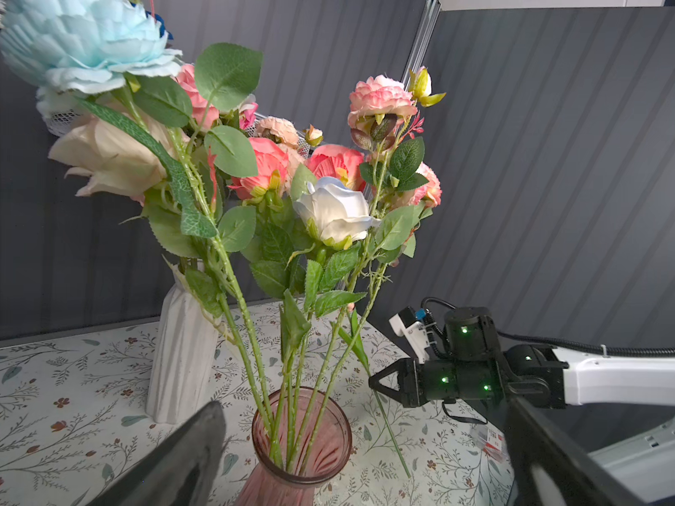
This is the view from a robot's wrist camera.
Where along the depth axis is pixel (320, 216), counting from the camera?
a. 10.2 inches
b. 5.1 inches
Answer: a
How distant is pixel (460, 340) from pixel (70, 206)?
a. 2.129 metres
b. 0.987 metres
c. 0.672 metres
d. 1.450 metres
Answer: c
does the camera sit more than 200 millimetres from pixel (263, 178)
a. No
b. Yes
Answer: b
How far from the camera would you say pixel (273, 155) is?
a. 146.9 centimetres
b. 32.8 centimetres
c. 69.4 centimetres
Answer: b
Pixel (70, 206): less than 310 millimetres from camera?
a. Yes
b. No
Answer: b
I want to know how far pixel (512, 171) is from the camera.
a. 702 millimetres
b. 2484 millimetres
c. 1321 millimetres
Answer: a
